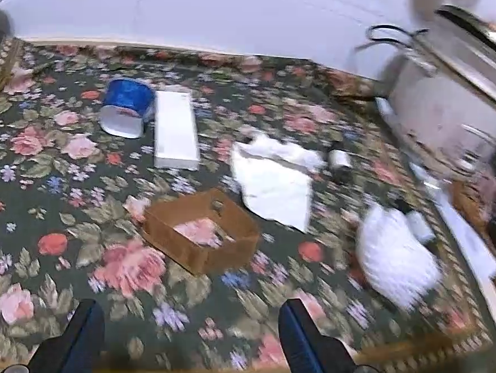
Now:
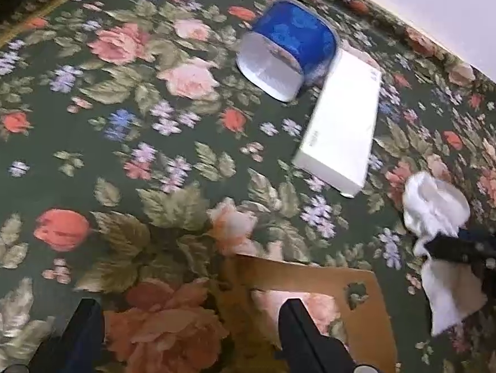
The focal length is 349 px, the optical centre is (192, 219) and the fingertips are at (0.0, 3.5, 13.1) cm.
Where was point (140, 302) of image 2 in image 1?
[112, 258]
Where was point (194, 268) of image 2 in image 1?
[130, 232]
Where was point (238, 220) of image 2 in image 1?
[140, 203]
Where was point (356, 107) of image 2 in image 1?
[179, 121]
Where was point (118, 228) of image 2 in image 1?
[82, 231]
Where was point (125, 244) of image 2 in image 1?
[90, 236]
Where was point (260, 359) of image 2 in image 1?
[184, 258]
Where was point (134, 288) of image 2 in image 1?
[105, 253]
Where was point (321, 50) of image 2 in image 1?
[146, 99]
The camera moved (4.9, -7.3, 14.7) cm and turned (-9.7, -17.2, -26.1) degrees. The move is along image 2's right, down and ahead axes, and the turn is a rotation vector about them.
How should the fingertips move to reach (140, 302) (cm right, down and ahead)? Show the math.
In image 1: (112, 258)
Lens distortion: small
Corrected for the turn = (112, 258) rotated by (9.7, 17.2, 26.1) degrees = (219, 185)
Parallax in y = 185 - 302 = -117 px
Pixels from centre = 185 - 219 = -34 px
Depth = (focal length × move down - pixels from centre × move ahead) / parallax = (349 × (-7.3) - (-34) × 14.7) / (-117) = (-2547.7 - (-499.8)) / (-117) = -2047.9 / (-117) = 17.5 cm
Right of the camera = (x - centre x) × depth / focal length = (140 - 192) × 17.5 / 349 = -2.6 cm
Down from the camera = (y - centre y) × depth / focal length = (302 - 219) × 17.5 / 349 = 4.2 cm
Offset = (right, down, depth) - fingertips = (-2.6, 4.2, 17.5) - (0.0, 3.5, 13.1) = (-2.6, 0.7, 4.4) cm
Between the fingers? no
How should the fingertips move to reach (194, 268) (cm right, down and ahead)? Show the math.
In image 1: (130, 232)
Lens distortion: small
Corrected for the turn = (130, 232) rotated by (9.7, 17.2, 26.1) degrees = (246, 169)
Parallax in y = 169 - 268 = -99 px
Pixels from centre = 169 - 219 = -50 px
Depth = (focal length × move down - pixels from centre × move ahead) / parallax = (349 × (-7.3) - (-50) × 14.7) / (-99) = (-2547.7 - (-735)) / (-99) = -1812.7 / (-99) = 18.3 cm
Right of the camera = (x - centre x) × depth / focal length = (194 - 192) × 18.3 / 349 = 0.1 cm
Down from the camera = (y - centre y) × depth / focal length = (268 - 219) × 18.3 / 349 = 2.6 cm
Offset = (right, down, depth) - fingertips = (0.1, 2.6, 18.3) - (0.0, 3.5, 13.1) = (0.1, -0.9, 5.2) cm
Between the fingers? no
